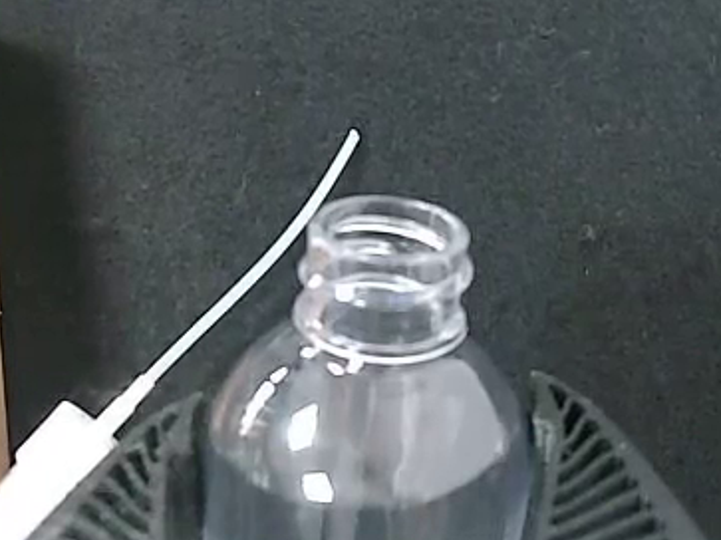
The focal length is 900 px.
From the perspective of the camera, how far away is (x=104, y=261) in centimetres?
25.1

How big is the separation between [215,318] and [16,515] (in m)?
0.067

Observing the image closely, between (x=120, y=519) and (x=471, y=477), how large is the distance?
0.137ft

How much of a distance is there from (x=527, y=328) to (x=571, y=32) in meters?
0.092

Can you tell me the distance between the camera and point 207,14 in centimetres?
28.1

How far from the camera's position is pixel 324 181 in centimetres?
24.7

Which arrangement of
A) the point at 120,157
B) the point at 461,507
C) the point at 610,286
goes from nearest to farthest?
the point at 461,507, the point at 610,286, the point at 120,157

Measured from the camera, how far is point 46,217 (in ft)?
0.850

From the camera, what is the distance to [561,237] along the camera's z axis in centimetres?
23.7

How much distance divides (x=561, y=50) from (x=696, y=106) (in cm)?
4.1

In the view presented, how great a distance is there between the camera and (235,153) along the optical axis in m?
0.260

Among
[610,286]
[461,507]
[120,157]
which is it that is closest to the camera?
[461,507]

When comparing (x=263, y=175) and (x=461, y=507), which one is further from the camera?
(x=263, y=175)

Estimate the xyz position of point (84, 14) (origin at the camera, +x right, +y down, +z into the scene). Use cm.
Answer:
(-8.6, -7.9, 28.6)

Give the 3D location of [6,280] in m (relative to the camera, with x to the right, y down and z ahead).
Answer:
(-0.098, 0.003, 0.252)

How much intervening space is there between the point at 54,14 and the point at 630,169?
182mm

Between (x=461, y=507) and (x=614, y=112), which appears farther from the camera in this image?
(x=614, y=112)

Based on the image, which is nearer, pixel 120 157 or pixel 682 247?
pixel 682 247

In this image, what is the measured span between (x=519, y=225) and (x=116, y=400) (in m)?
0.115

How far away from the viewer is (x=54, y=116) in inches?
10.74

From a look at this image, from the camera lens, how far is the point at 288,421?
4.31 inches

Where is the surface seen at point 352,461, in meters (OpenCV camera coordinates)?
(-0.001, 0.023, 0.106)

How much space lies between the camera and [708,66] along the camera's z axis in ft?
0.826
